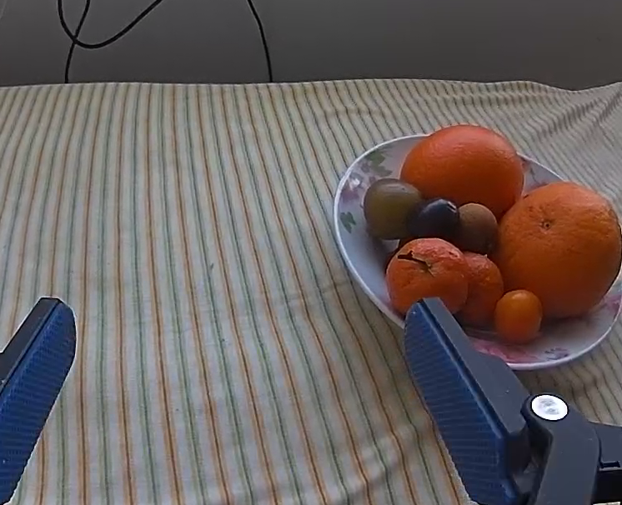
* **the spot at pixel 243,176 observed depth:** 319 mm
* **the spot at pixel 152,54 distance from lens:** 490 mm
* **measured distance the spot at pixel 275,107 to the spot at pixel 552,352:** 262 mm
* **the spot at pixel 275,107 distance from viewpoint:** 375 mm
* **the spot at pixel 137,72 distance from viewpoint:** 501 mm
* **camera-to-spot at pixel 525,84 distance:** 453 mm
